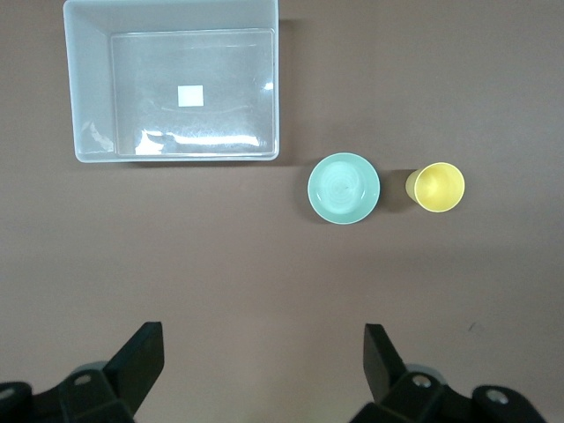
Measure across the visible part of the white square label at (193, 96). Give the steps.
True size ≈ 4.4 cm
Opposite edges: (178, 96), (203, 96)
Size in pixels = 203 - 178 = 25 px
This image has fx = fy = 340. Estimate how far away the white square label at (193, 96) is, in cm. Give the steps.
Depth = focal length · true size / size in pixels = 340 · 4.4 / 25 = 59.8 cm
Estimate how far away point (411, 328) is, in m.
0.639
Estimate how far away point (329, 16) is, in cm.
57.8
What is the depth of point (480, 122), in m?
0.588
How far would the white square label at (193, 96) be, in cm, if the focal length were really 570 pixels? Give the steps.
Depth = focal length · true size / size in pixels = 570 · 4.4 / 25 = 100.3 cm
